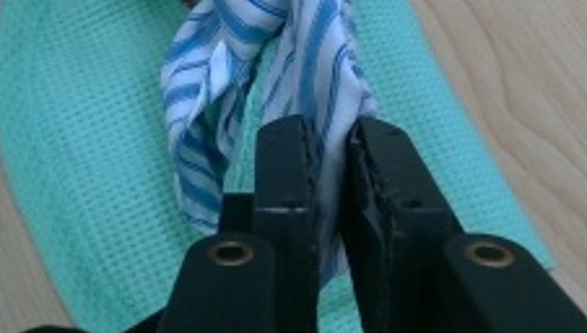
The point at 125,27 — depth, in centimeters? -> I'd estimate 17.2 centimeters.
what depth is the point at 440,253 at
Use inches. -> It's roughly 2.8 inches from the lens.
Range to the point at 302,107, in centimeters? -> 9.3 centimeters, roughly.
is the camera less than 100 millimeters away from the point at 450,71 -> No.
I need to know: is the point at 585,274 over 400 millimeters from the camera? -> No.
